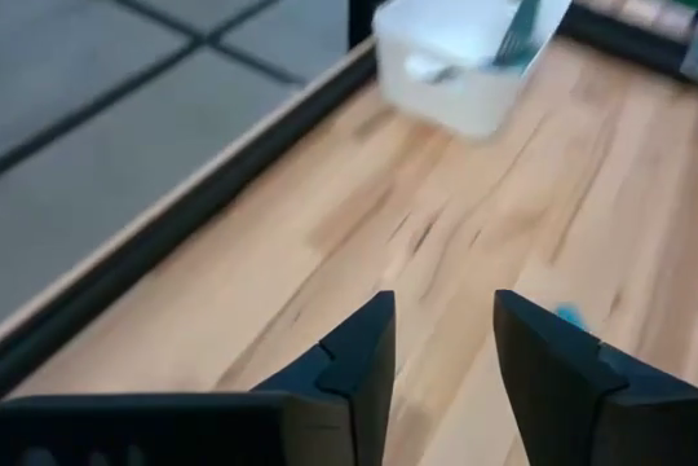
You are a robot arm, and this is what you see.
Query: Robot, is the white bin at pixel column 431, row 60 under 0.2 m from your finger tips? Return a boolean.
Result: False
